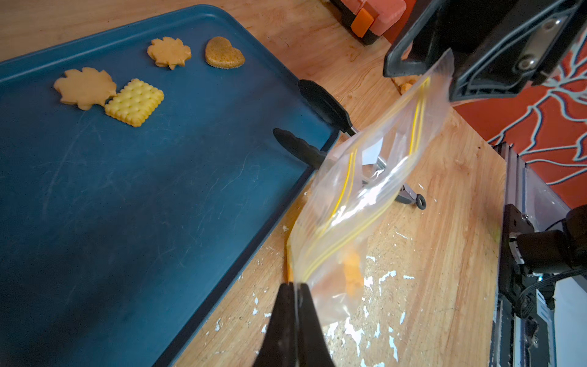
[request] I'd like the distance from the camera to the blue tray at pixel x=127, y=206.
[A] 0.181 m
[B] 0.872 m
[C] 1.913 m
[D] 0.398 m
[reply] A
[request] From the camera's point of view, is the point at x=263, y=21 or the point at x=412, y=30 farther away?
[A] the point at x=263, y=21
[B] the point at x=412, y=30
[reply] A
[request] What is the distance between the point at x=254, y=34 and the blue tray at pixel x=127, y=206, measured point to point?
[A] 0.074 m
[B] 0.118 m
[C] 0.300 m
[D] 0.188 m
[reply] C
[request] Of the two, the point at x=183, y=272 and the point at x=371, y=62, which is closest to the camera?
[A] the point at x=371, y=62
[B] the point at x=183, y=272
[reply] B
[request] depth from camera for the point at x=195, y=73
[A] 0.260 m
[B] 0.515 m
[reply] A
